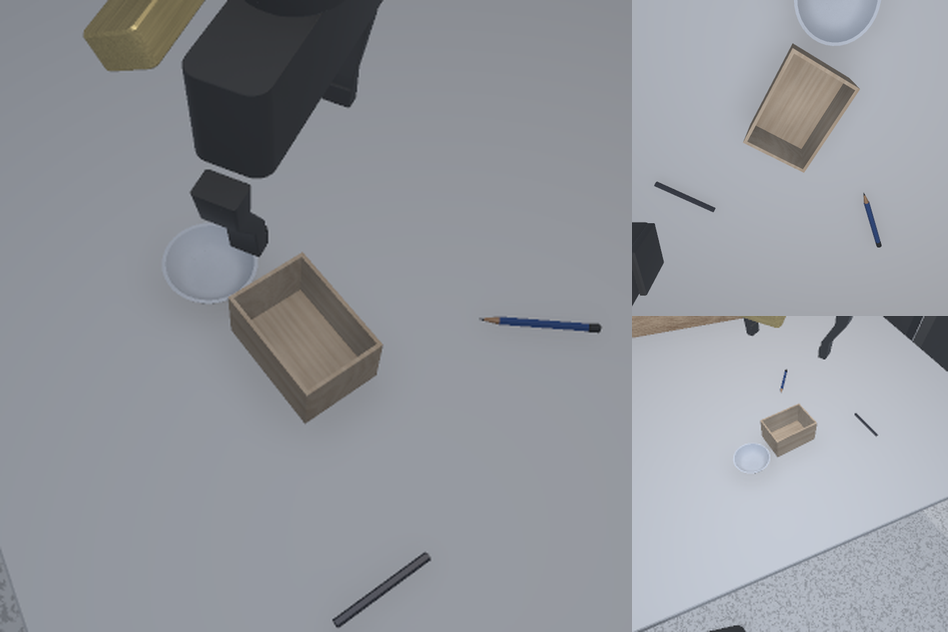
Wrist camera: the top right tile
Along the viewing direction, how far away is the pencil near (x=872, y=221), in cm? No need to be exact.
37 cm

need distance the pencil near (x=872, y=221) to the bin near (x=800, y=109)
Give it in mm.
184 mm

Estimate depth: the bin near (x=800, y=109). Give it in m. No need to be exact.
0.31 m

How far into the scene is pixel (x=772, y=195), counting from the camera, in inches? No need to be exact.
14 in

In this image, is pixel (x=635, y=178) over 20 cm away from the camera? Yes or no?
yes

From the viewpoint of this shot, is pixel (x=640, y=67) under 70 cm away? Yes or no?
yes

